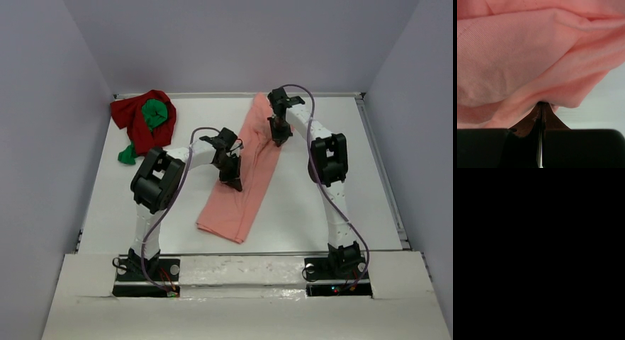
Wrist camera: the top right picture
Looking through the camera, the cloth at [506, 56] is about 8.6 centimeters away.
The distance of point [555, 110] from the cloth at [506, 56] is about 9.3 centimeters.
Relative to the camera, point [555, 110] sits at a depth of 15.7 centimeters.
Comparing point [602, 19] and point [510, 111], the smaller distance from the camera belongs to point [602, 19].
